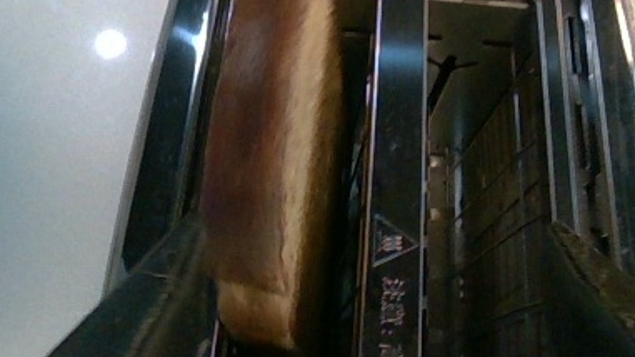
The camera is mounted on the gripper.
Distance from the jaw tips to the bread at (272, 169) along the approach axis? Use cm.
4.5

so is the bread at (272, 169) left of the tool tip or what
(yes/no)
Yes

